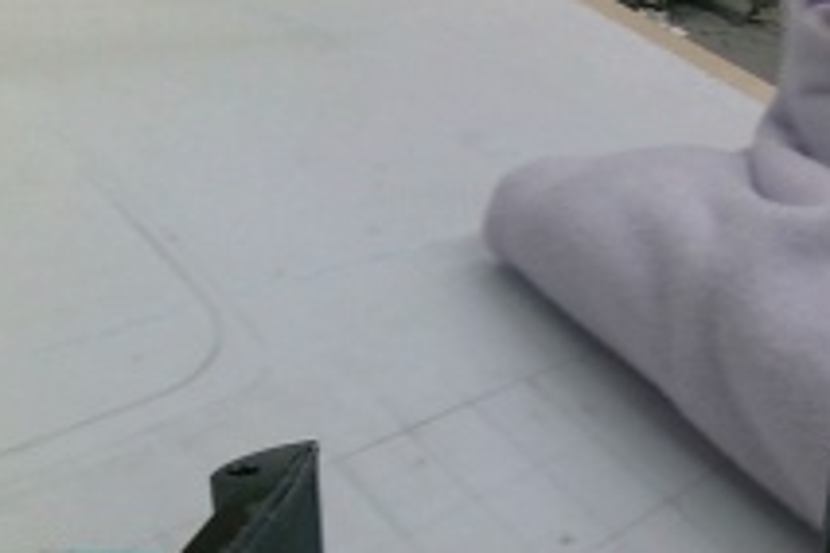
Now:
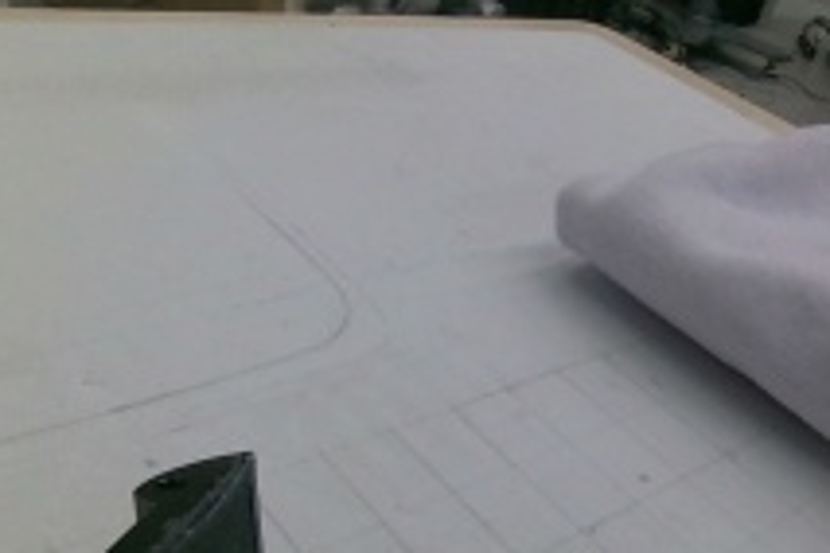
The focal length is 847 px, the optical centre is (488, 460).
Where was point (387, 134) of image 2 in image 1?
[296, 110]
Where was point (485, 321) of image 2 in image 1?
[388, 342]
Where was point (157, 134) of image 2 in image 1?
[14, 119]
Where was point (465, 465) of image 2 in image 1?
[344, 538]
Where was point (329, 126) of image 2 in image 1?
[226, 103]
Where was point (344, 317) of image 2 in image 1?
[213, 346]
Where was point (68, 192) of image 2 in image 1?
out of view
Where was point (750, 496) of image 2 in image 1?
out of view
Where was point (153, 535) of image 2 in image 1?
on the gripper
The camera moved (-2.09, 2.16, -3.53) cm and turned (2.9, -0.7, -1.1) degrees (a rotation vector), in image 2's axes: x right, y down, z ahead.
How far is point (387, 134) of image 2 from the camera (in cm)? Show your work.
In image 1: (296, 110)
Lens distortion: small
Corrected for the turn = (296, 110) rotated by (-2.9, 0.7, 1.1) degrees = (317, 157)
Parallax in x = 317 - 387 = -70 px
Pixels from centre = 317 - 488 = -171 px
Depth = (focal length * move right - pixels from centre * move ahead) / parallax = (847 * (-2.09) - (-171) * (-3.53)) / (-70) = (-1770.23 - 603.63) / (-70) = -2373.86 / (-70) = 33.9 cm
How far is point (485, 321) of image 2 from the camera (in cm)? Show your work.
In image 1: (388, 342)
Lens distortion: small
Corrected for the turn = (388, 342) rotated by (-2.9, 0.7, 1.1) degrees = (401, 384)
Parallax in x = 401 - 485 = -84 px
Pixels from centre = 401 - 488 = -87 px
Depth = (focal length * move right - pixels from centre * move ahead) / parallax = (847 * (-2.09) - (-87) * (-3.53)) / (-84) = (-1770.23 - 307.11) / (-84) = -2077.34 / (-84) = 24.7 cm
